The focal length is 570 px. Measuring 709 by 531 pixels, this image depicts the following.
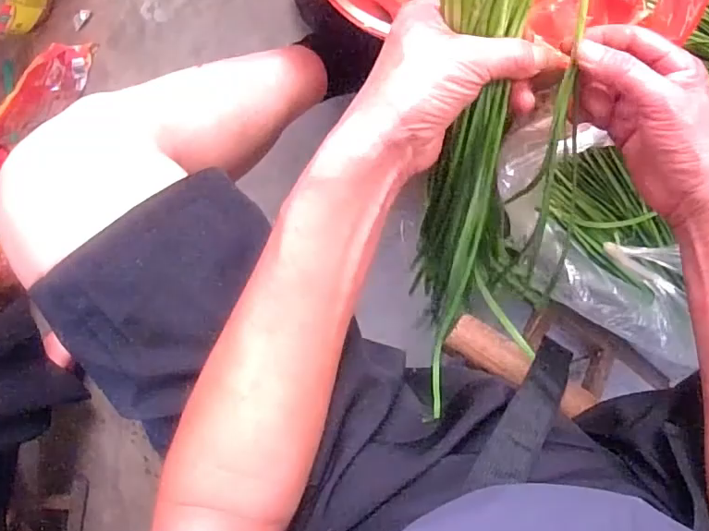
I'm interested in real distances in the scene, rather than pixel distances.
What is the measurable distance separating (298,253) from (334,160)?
0.049m

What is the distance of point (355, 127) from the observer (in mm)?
279

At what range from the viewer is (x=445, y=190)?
37.0cm

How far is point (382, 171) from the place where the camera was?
289mm

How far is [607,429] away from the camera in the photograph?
0.347 metres

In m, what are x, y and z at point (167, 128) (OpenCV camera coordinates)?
(-0.134, -0.096, 0.376)

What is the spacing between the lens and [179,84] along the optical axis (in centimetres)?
41.2

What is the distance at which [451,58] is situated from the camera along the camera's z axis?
271 mm

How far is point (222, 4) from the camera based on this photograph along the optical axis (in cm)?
69.7

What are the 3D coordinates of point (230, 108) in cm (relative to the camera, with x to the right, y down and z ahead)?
(-9.9, -12.1, 42.3)

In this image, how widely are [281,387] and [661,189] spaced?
240 millimetres

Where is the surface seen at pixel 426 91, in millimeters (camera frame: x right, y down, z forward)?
(33, -87, 273)

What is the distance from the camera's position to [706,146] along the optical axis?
0.849ft

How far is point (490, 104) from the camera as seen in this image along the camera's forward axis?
0.320 metres
